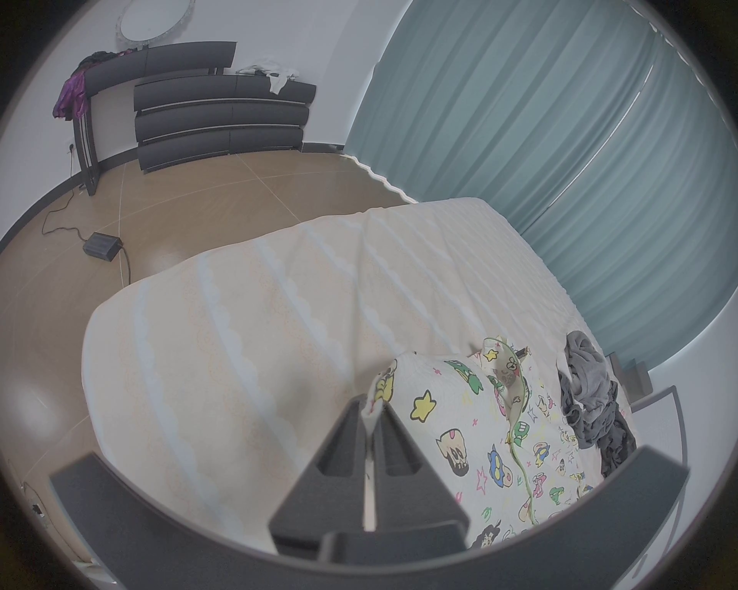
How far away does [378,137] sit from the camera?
144.9 centimetres

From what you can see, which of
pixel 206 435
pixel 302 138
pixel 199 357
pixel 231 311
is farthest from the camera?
pixel 302 138

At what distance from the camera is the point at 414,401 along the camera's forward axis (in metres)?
0.107

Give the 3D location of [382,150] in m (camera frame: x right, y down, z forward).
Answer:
(0.124, -1.254, 1.495)

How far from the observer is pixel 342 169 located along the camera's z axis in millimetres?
1495

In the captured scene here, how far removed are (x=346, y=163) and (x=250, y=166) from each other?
0.885 metres

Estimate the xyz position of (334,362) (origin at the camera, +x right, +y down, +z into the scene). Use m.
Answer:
(-0.032, 0.063, 0.181)

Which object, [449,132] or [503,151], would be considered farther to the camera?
[449,132]

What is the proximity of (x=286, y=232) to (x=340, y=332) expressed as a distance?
164 millimetres

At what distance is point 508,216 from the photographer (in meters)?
1.113

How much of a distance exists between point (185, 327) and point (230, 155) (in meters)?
1.553

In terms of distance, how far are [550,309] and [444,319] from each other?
22.45 inches

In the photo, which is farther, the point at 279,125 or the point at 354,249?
the point at 279,125

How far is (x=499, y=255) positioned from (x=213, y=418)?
72.4 cm

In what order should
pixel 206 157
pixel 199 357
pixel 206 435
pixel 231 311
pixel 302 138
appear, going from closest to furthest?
1. pixel 206 435
2. pixel 199 357
3. pixel 231 311
4. pixel 206 157
5. pixel 302 138

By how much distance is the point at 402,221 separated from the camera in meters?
0.411

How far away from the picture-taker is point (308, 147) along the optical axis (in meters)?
1.427

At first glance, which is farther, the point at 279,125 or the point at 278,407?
the point at 279,125

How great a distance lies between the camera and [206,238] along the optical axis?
2.167 ft

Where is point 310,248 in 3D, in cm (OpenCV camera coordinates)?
(-7.7, -6.2, 25.6)

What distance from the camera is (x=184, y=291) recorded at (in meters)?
0.156

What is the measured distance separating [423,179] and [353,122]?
35.08 inches

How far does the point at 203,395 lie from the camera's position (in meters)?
0.118
